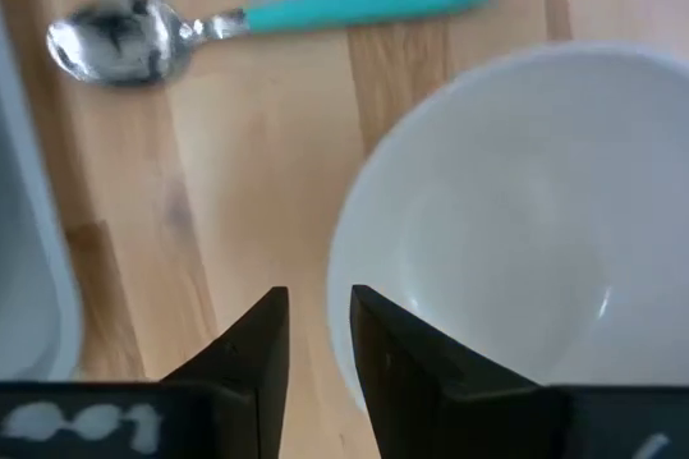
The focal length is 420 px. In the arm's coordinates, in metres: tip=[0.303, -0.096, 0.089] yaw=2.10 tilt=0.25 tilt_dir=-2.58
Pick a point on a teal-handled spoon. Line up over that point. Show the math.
Teal-handled spoon: pixel (125, 42)
Spot straight below the gripper: (309, 251)
Error right in the picture ~ -0.081 m
Error up in the picture ~ 0.095 m
Picture right, in the arm's axes = (cos(yaw), sin(yaw)) = (cos(2.10), sin(2.10)) = (-0.505, 0.863)
Picture up, in the arm's axes = (-sin(yaw), cos(yaw)) = (-0.863, -0.505)
Move = error right * picture right + error up * picture up = -0.081 * (-0.505, 0.863) + 0.095 * (-0.863, -0.505) = (-0.041, -0.118) m
New position = tip + move = (0.303, -0.096) + (-0.041, -0.118) = (0.262, -0.214) m
Length of the move = sqrt((-0.041)**2 + (-0.118)**2) = 0.125 m
Lined up before the move (within 0.02 m)? 0.125 >= 0.02, so no
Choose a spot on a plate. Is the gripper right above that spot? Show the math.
Plate: pixel (515, 229)
Spot straight below the gripper: (309, 251)
Error right in the picture ~ 0.102 m
Error up in the picture ~ 0.011 m
Picture right, in the arm's axes = (cos(yaw), sin(yaw)) = (cos(2.10), sin(2.10)) = (-0.505, 0.863)
Picture up, in the arm's axes = (-sin(yaw), cos(yaw)) = (-0.863, -0.505)
Move = error right * picture right + error up * picture up = 0.102 * (-0.505, 0.863) + 0.011 * (-0.863, -0.505) = (-0.061, 0.082) m
New position = tip + move = (0.303, -0.096) + (-0.061, 0.082) = (0.242, -0.014) m
Length of the move = sqrt((-0.061)**2 + 0.082**2) = 0.102 m
Lined up (within 0.02 m)? 0.102 >= 0.02, so no
